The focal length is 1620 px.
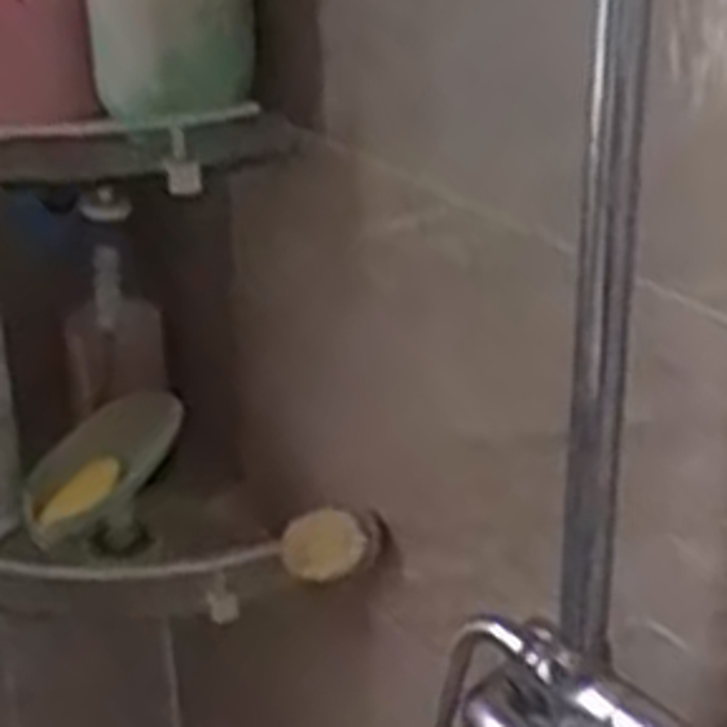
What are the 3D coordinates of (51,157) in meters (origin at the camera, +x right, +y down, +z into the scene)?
(-0.169, -0.111, 0.877)

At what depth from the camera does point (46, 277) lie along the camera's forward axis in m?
1.00

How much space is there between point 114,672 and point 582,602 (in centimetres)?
48.3

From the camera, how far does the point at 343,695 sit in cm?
124.4

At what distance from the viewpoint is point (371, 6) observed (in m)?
0.83

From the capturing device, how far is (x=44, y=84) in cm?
92.7

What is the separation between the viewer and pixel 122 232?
1007 millimetres

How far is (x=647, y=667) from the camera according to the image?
2.550 ft

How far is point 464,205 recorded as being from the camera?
0.81 metres

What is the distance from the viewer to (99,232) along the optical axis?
1004 millimetres

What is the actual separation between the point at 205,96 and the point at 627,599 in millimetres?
343

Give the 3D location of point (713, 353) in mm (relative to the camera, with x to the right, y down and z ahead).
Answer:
(154, -4, 718)

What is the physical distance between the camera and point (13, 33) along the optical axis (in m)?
0.89

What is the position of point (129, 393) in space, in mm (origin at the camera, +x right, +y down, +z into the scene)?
(-153, 20, 1057)
